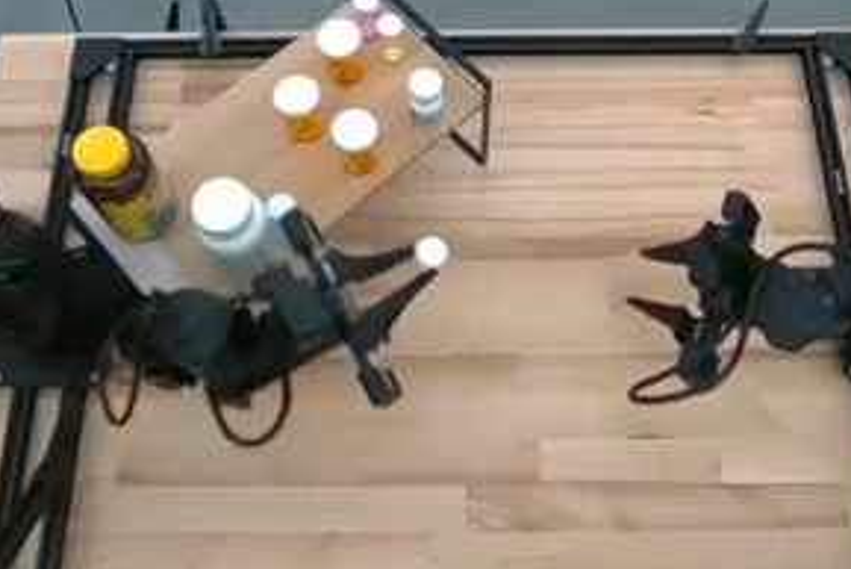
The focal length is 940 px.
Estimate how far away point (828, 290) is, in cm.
70.7
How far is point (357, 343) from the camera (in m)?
0.775
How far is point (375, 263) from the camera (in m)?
0.795
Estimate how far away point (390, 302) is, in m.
0.787
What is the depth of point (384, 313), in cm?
78.3
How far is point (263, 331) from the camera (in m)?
0.781
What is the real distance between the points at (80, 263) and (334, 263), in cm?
20.0
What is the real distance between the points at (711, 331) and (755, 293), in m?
0.059
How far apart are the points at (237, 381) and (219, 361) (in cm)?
4.8
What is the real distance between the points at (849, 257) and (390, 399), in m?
0.387
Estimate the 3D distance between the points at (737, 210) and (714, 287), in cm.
10.9
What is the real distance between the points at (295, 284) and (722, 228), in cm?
39.3
